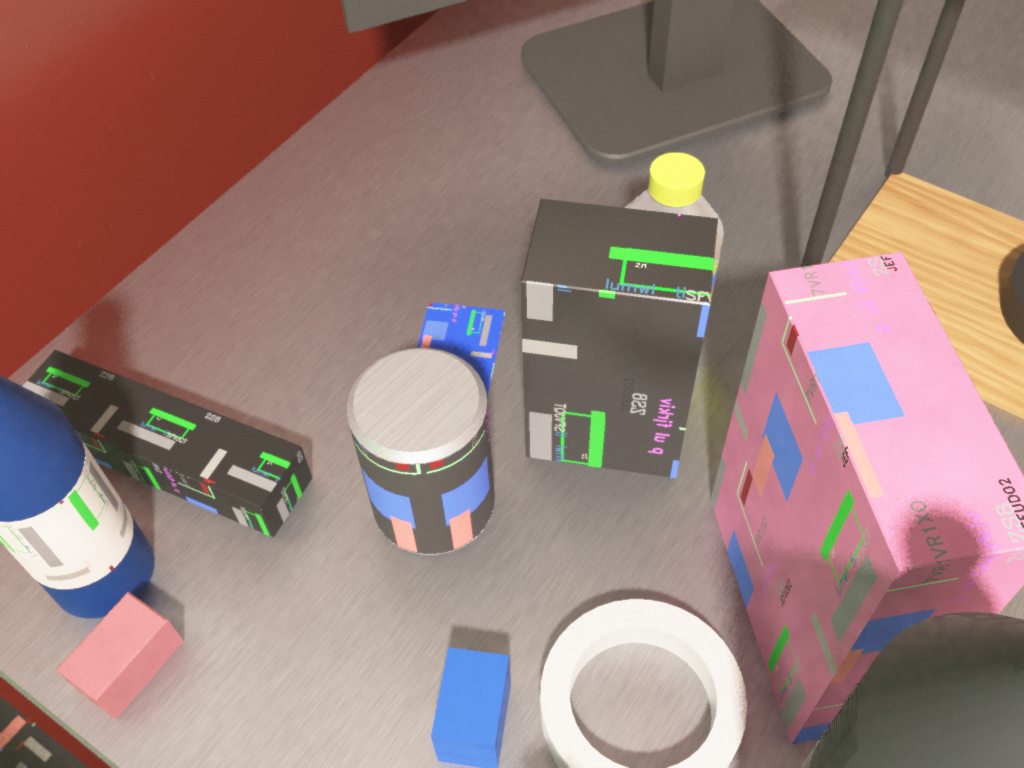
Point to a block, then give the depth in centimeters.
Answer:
(121, 655), 54.8 centimeters

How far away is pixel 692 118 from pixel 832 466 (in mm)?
464

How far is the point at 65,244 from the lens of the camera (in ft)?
2.807

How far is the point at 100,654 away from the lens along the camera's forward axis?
0.548 m

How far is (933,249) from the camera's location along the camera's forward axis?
738mm

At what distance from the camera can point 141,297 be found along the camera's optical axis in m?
0.738

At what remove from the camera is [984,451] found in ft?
1.330

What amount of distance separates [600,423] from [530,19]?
0.466 metres

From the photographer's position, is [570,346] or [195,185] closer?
[570,346]

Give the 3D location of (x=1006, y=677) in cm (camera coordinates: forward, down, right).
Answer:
(27.5, 7.8, 13.1)

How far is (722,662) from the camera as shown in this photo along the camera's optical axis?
546mm

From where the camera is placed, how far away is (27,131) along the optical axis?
2.545ft

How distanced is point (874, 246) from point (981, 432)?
14.10 inches

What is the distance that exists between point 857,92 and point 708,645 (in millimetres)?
307

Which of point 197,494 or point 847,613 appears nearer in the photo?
point 847,613

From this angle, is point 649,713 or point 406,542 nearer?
point 649,713

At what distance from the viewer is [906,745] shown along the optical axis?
299 mm

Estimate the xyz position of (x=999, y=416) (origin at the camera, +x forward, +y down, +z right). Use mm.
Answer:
(660, 21, 309)
